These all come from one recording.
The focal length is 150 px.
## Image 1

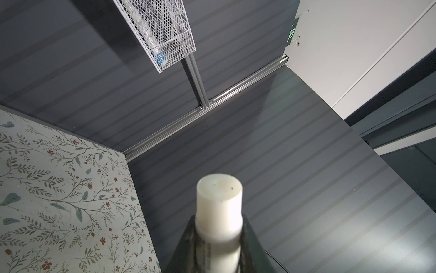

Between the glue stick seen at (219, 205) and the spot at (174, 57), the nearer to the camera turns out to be the glue stick seen at (219, 205).
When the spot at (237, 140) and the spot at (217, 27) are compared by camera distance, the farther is the spot at (237, 140).
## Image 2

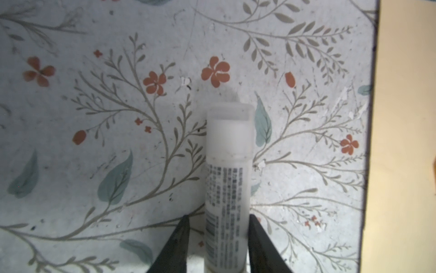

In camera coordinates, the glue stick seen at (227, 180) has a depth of 0.075 metres.
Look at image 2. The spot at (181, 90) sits 0.091 metres from the camera.
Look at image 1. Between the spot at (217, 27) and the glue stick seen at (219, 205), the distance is 0.556 metres.
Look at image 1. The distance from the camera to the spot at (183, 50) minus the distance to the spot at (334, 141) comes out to -0.282 metres.
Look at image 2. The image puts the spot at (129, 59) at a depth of 0.085 metres.
